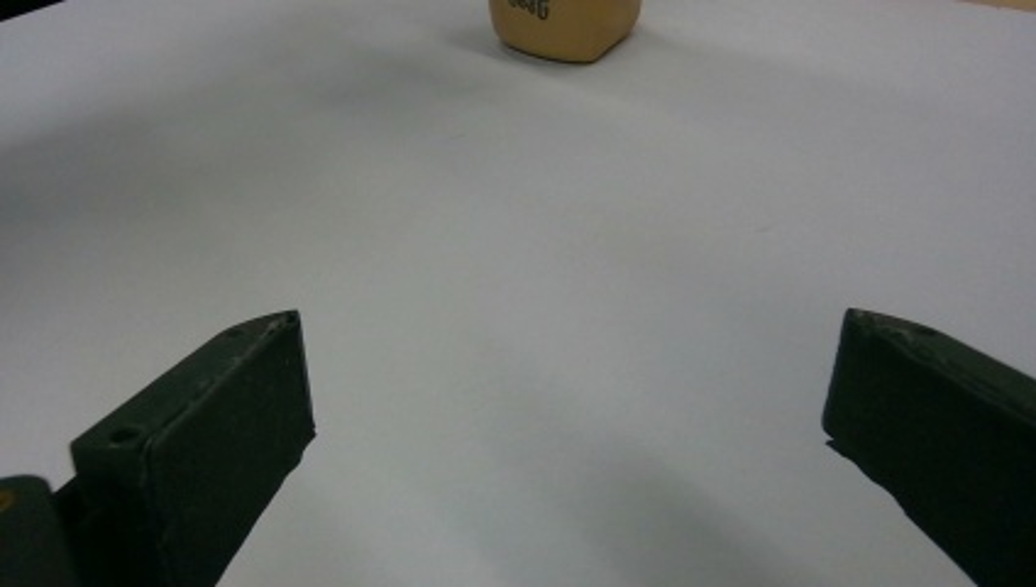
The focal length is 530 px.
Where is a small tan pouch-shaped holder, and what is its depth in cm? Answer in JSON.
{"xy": [555, 30], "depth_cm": 27.4}
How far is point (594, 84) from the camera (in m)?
0.272
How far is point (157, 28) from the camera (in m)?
0.402
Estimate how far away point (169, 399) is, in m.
0.064
